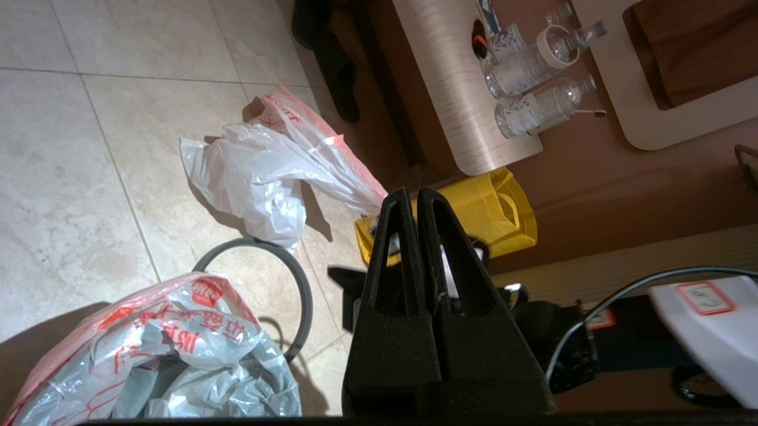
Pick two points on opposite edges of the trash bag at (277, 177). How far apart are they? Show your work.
Real span ≈ 23.8 cm
Opposite edges: (231, 214), (335, 132)
Span in the image = √((335 - 231)² + (214 - 132)²) = 132 px
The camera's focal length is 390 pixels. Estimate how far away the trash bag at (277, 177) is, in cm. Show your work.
Distance = focal length · real span / span in the image = 390 · 23.8 / 132 = 70.3 cm
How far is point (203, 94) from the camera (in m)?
0.76
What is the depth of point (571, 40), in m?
0.74
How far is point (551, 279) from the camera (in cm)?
80.5
